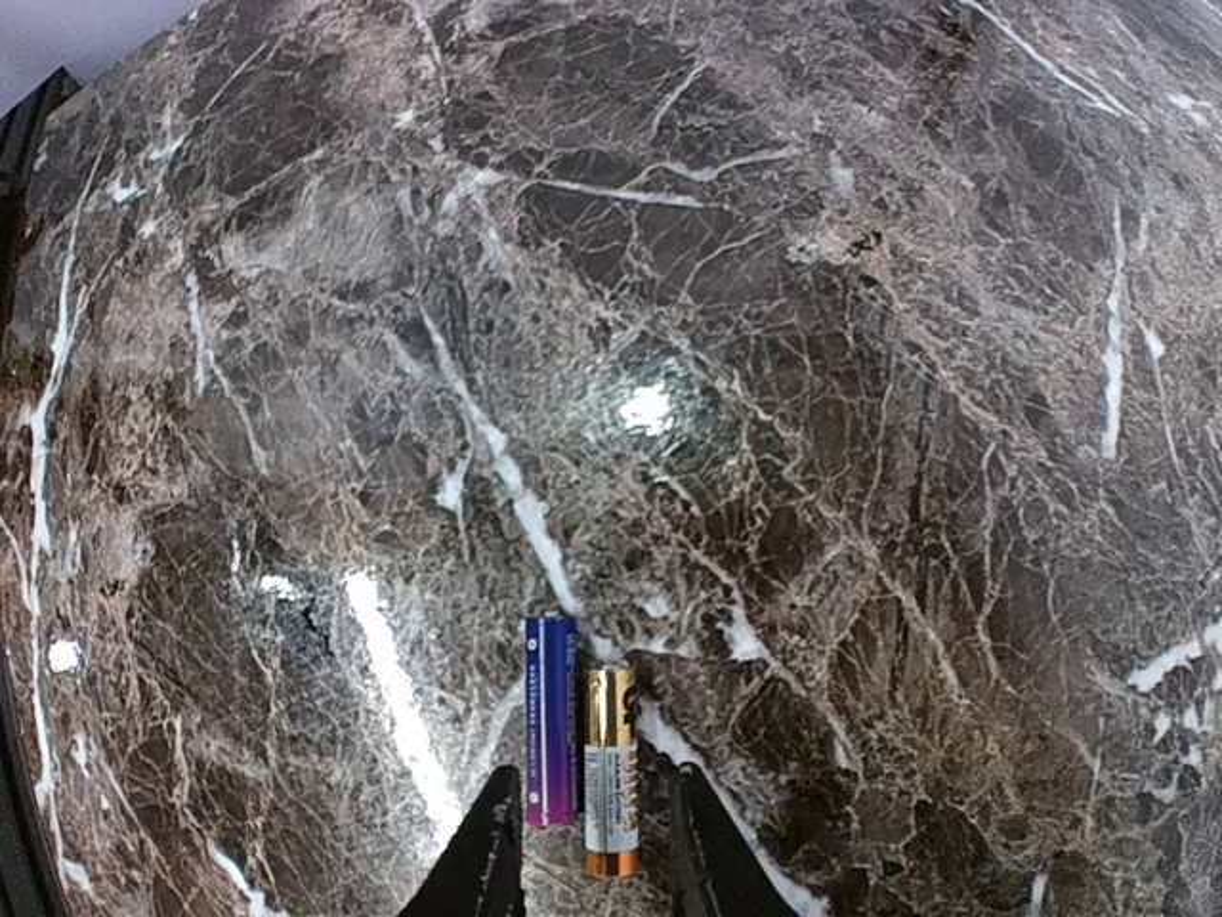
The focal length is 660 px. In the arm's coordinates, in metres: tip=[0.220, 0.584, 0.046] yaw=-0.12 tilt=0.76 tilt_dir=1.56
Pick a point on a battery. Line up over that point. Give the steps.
Battery: pixel (613, 835)
Spot straight below the gripper: (609, 769)
Offset right in the image ≈ 0.001 m
Offset up in the image ≈ -0.013 m
Image right, in the arm's axes = (cos(yaw), sin(yaw)) = (cos(-0.12), sin(-0.12)) = (0.993, -0.120)
Image up, in the arm's axes = (-sin(yaw), cos(yaw)) = (0.120, 0.993)
Move = offset right × image right + offset up × image up = 0.001 × (0.993, -0.120) + (-0.013) × (0.120, 0.993) = (-0.001, -0.013) m
New position = tip + move = (0.220, 0.584) + (-0.001, -0.013) = (0.219, 0.571) m
Length of the move = √((-0.001)² + (-0.013)²) = 0.013 m
Lined up already (within 0.02 m)? 0.013 < 0.02, so yes
